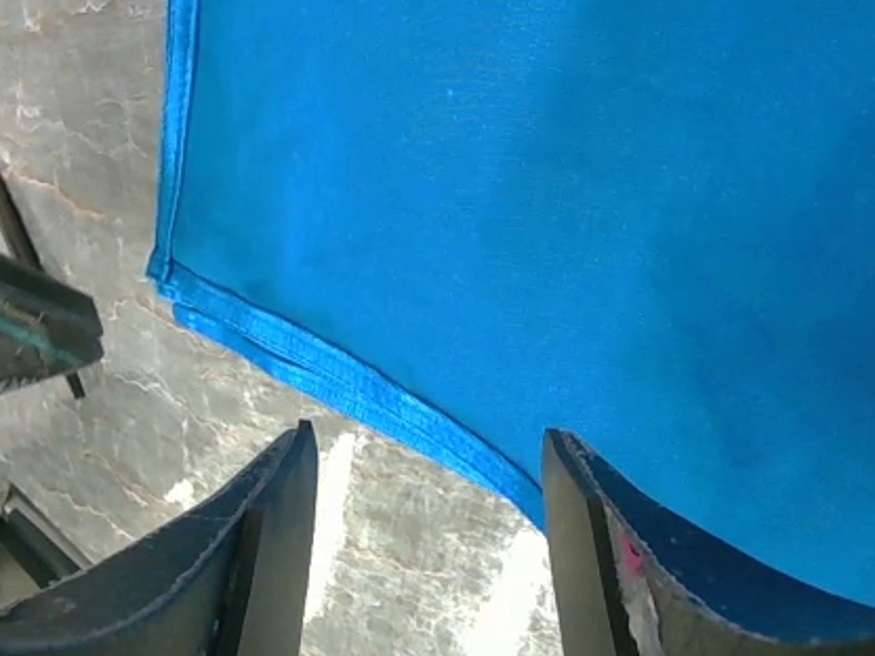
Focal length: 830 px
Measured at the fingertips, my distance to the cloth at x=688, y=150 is 3 inches.
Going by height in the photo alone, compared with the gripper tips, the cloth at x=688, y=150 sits higher.
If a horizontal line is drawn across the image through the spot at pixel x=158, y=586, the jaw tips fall above it.
